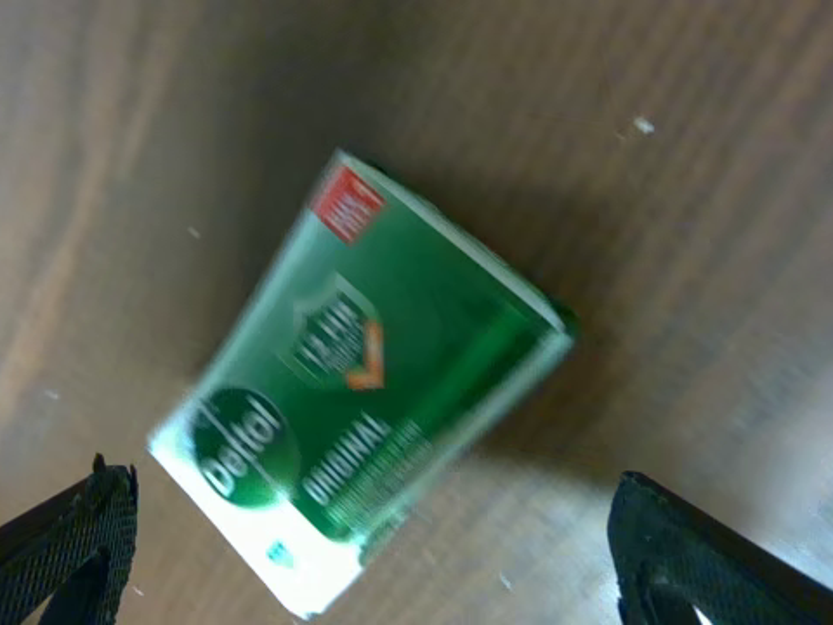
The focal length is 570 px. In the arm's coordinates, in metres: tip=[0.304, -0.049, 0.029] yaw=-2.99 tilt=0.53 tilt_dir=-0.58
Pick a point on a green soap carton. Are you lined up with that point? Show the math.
Green soap carton: pixel (398, 337)
Spot straight below the gripper: (396, 489)
Error right in the image ≈ 0.000 m
Error up in the image ≈ 0.029 m
Image right, in the arm's axes = (cos(yaw), sin(yaw)) = (cos(-2.99), sin(-2.99)) = (-0.989, -0.151)
Image up, in the arm's axes = (-sin(yaw), cos(yaw)) = (0.151, -0.989)
Move = error right × image right + error up × image up = 0.000 × (-0.989, -0.151) + 0.029 × (0.151, -0.989) = (0.004, -0.029) m
Target = tip + move = (0.304, -0.049) + (0.004, -0.029) = (0.308, -0.078) m
Distance to move = √(0.004² + (-0.029)²) = 0.029 m
Lined up (within 0.02 m)? 0.029 ≥ 0.02, so no
